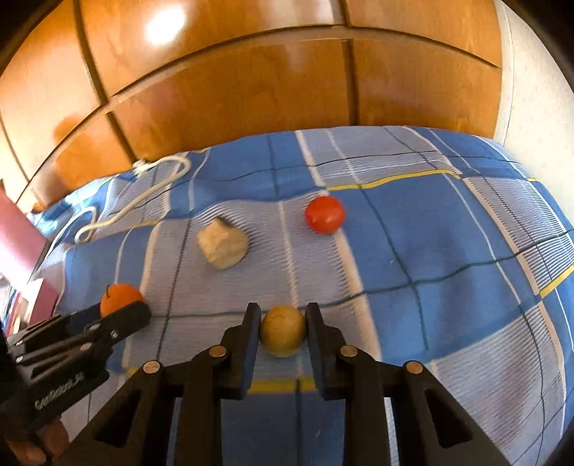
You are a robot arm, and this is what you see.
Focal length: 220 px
**Trading the positions of the beige chunk at pixel 222,247 and the red tomato at pixel 325,215, which of them, the beige chunk at pixel 222,247 or the red tomato at pixel 325,215, moves to the left?**
the red tomato

**From the camera's view, a person staring at the red tomato at pixel 325,215 hears 'look at the beige chunk at pixel 222,247'. Which way do they turn, left or right?**
left

**Suppose a depth-based mist overlay is applied to the picture. Which of the small yellow-brown round fruit at pixel 282,335 or the red tomato at pixel 325,215 would be hidden more by the mist?**
the red tomato

**Scanning this photo from top to bottom, which of the red tomato at pixel 325,215 or the small yellow-brown round fruit at pixel 282,335 do you reach last?**
the small yellow-brown round fruit

